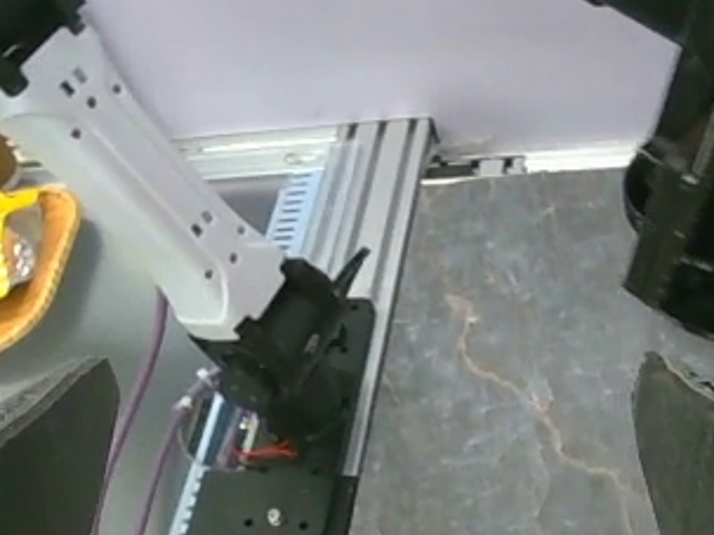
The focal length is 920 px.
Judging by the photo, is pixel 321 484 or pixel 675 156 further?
pixel 321 484

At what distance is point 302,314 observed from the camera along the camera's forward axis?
576 mm

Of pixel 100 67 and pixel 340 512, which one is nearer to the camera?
pixel 100 67

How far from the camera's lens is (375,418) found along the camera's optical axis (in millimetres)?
667

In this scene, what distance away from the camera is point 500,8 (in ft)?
2.452

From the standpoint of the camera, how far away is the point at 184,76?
0.876m

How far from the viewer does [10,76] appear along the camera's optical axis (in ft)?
1.428

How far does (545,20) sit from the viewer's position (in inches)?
29.40

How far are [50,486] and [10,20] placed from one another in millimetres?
365

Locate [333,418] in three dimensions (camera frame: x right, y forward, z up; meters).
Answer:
(-0.016, 0.648, -0.105)

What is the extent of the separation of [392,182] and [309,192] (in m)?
0.077

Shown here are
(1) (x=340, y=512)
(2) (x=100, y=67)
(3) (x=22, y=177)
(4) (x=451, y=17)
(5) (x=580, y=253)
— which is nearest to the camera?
(2) (x=100, y=67)

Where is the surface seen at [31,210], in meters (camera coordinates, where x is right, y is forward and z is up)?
(-0.309, 0.885, 0.054)

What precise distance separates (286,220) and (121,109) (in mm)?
347

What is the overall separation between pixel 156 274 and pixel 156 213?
5.0 centimetres

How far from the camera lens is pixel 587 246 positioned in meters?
0.710

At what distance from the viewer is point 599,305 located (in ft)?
2.200

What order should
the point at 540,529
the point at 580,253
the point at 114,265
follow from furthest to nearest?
the point at 114,265
the point at 580,253
the point at 540,529

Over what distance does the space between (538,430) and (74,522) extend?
0.520 meters

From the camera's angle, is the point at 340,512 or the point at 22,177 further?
the point at 22,177

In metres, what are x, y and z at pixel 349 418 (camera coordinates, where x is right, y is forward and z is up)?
(-0.005, 0.666, -0.108)

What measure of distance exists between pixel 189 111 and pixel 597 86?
0.393 m

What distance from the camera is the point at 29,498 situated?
115 millimetres
